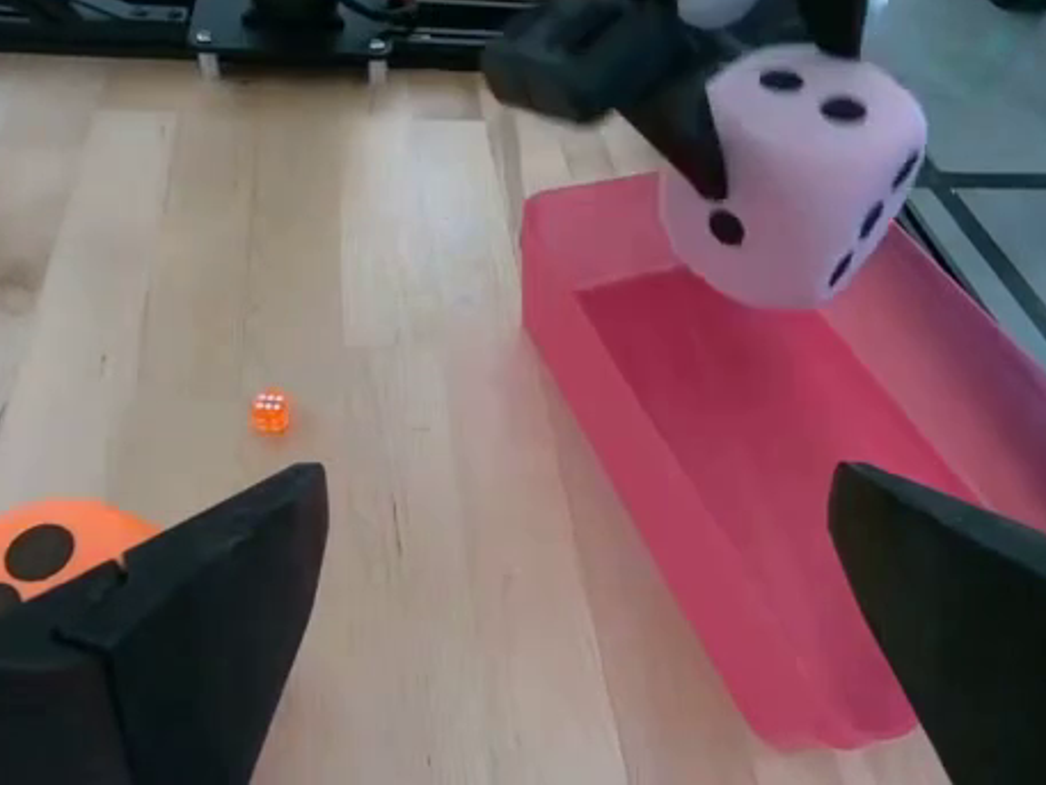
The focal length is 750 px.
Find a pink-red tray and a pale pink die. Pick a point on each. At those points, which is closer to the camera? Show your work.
Pink-red tray: at (728, 397), depth ≈ 37.3 cm
Pale pink die: at (820, 120), depth ≈ 26.1 cm
Comparison: 26.1 < 37.3
Closer to the camera: pale pink die
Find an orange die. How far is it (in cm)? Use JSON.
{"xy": [271, 406], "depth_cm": 32.1}
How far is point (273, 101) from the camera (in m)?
0.471
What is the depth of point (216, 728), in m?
0.076
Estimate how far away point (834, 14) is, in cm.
27.6
